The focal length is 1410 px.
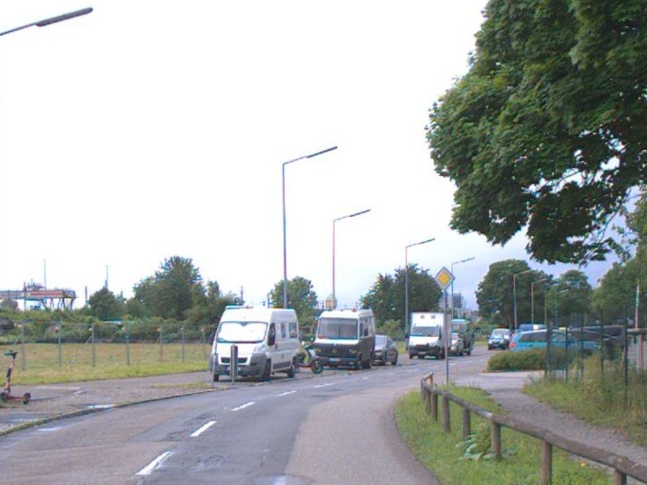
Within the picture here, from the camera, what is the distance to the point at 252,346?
48.3 m

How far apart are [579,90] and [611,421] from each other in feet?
16.4

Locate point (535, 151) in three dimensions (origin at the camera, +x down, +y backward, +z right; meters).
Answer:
(-1.38, -22.84, 3.42)

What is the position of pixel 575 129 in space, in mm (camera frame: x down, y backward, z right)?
(-1595, -21110, 3745)

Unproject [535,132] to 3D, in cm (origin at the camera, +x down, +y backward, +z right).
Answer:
(-170, -2303, 346)

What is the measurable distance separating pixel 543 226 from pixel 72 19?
13377 mm

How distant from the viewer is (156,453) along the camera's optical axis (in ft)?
59.9

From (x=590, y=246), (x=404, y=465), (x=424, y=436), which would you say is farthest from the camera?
(x=590, y=246)

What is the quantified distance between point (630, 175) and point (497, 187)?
279 centimetres

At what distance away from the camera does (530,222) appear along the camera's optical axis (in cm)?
2526

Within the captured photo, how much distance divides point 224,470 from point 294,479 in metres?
1.38

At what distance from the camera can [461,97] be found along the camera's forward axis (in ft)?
81.9

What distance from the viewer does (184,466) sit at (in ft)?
53.4

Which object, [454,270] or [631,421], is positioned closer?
[631,421]

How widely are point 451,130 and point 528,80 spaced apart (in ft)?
6.26

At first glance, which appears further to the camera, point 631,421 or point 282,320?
point 282,320

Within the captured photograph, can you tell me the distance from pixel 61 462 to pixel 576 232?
1183 centimetres

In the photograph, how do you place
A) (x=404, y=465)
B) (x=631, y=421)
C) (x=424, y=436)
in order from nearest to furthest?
(x=404, y=465)
(x=424, y=436)
(x=631, y=421)

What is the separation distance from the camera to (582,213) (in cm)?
2759

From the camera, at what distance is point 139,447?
1940 centimetres

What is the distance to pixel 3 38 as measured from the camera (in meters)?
33.2

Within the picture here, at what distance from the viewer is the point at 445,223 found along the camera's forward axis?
26543 mm
